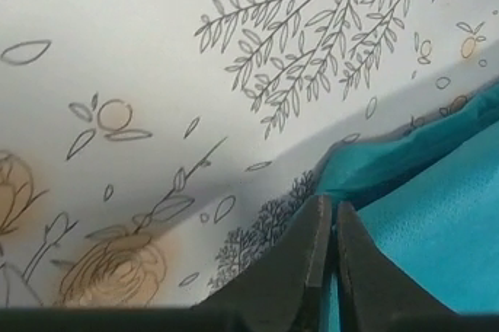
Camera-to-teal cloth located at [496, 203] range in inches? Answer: 7.8 inches
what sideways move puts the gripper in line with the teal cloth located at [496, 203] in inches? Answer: right by 2.3 inches
